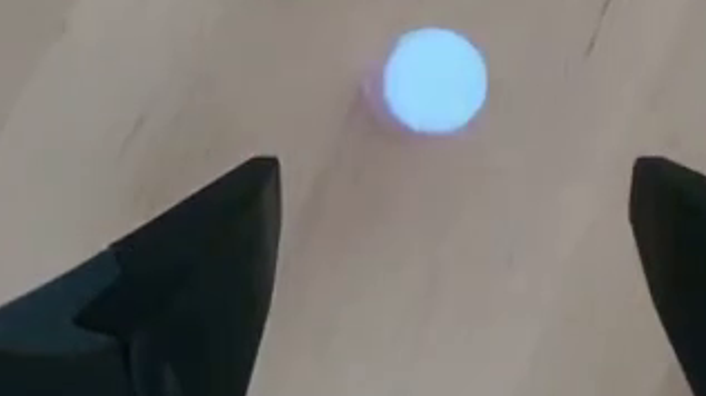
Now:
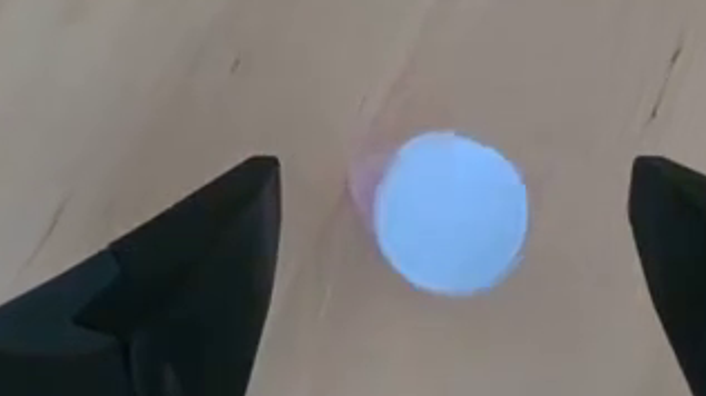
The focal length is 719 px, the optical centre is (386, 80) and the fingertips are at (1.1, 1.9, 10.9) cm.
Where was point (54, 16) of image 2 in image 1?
out of view
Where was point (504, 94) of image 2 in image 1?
[477, 26]
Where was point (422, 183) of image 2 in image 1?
[416, 60]
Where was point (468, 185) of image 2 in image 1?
[448, 63]
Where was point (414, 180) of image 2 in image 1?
[410, 58]
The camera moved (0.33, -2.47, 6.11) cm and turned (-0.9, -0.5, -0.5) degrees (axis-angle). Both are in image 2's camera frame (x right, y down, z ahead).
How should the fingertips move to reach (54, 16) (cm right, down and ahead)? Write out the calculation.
In image 1: out of view, so can't triangulate
Depth by eye ≈ 17.2 cm
Right of the camera = (x − centre x) × depth / focal length = (54 − 386) × 17.2 / 719 = -7.9 cm
Down from the camera = (y − centre y) × depth / focal length = (16 − 80) × 17.2 / 719 = -1.5 cm
From the fingertips = (right, down, depth) − fingertips = (-7.9, -1.5, 17.2) − (1.1, 1.9, 10.9) = (-9.0, -3.4, 6.3) cm
Is that point where the fingertips would close? no
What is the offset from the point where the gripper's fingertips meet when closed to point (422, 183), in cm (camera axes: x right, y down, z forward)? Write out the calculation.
In image 1: (416, 60)
Lens distortion: small
Corrected for the turn = (416, 60) rotated by (0.9, 0.5, 0.5) degrees = (423, 49)
Parallax in y = 49 − 183 = -134 px
Pixels from centre = 49 − 80 = -31 px
Depth = (focal length × move down − pixels from centre × move ahead) / parallax = (719 × (-2.47) − (-31) × 6.11) / (-134) = (-1775.93 − (-189.41)) / (-134) = -1586.52 / (-134) = 11.8 cm
Right of the camera = (x − centre x) × depth / focal length = (422 − 386) × 11.8 / 719 = 0.6 cm
Down from the camera = (y − centre y) × depth / focal length = (183 − 80) × 11.8 / 719 = 1.7 cm
From the fingertips = (right, down, depth) − fingertips = (0.6, 1.7, 11.8) − (1.1, 1.9, 10.9) = (-0.5, -0.2, 0.9) cm
Is that point where the fingertips would close? maybe
